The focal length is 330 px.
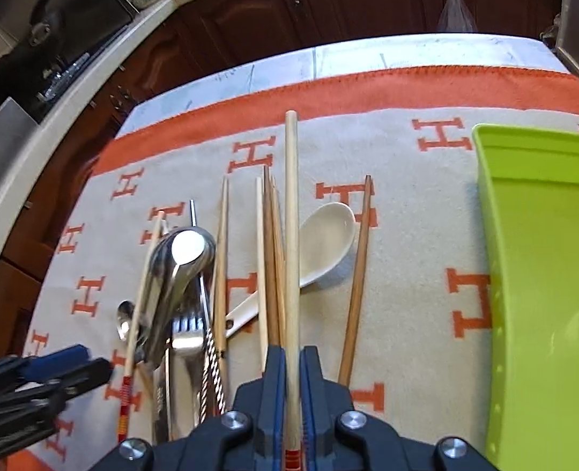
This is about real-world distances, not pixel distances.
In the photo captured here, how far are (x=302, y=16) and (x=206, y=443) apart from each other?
3.194 ft

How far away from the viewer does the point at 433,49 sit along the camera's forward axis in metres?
0.333

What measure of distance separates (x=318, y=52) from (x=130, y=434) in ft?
1.565

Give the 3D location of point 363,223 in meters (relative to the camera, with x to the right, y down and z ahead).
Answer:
(0.051, -0.009, 0.223)

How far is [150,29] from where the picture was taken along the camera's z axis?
0.638 metres

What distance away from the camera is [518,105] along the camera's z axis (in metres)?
0.240

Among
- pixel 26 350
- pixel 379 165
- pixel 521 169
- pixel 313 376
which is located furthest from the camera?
pixel 26 350

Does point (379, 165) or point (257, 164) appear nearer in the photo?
point (379, 165)

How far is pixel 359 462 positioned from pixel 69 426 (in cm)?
29.2

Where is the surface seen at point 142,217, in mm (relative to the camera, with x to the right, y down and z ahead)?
(-153, -21, 318)

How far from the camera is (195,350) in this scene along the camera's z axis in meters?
0.198

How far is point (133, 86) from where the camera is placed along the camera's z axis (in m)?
0.621

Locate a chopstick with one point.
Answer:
(291, 243)

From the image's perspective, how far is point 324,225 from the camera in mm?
210

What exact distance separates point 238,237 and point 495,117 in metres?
0.252

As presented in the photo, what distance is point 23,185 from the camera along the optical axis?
367mm

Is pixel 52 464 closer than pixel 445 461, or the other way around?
pixel 445 461

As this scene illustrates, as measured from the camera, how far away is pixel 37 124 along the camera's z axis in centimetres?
44.4
